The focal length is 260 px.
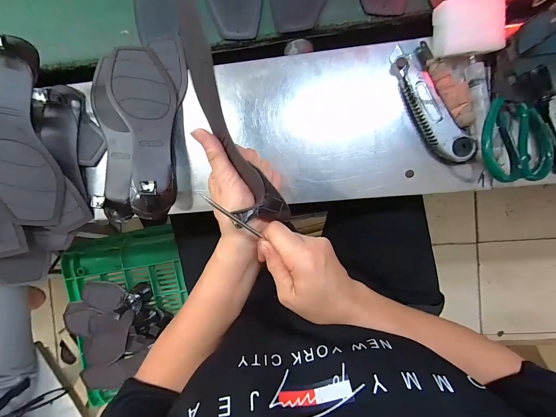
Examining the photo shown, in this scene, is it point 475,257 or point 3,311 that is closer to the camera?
point 3,311

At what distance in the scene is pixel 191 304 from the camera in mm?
279

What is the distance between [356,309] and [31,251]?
46.7 cm

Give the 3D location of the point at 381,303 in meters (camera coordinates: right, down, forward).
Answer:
(0.107, 0.098, 0.265)

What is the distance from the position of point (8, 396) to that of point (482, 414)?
851 mm

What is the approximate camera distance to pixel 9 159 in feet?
1.048

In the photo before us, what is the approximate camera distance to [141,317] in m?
0.571

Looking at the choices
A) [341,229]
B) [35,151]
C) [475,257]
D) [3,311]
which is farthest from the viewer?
[475,257]

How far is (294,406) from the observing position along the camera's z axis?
0.603 ft

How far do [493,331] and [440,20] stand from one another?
127.9cm

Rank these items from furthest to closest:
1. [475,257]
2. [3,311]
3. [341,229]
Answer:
[475,257], [3,311], [341,229]

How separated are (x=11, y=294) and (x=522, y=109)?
93.6 centimetres

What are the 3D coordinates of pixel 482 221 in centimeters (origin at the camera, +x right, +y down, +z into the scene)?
(105.5, 6.6, 132.7)

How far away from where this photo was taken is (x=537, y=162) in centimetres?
33.4

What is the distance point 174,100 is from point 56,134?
0.175 m

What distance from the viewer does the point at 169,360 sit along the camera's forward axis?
0.272 meters

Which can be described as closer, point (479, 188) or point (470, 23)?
point (470, 23)

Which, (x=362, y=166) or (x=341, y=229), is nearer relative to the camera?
(x=362, y=166)

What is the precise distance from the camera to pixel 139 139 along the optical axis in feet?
1.070

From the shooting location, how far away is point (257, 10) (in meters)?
0.362

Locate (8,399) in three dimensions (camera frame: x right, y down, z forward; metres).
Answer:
(-0.580, 0.411, 0.553)

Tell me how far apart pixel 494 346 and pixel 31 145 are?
1.950 ft

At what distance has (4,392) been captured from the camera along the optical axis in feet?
1.791
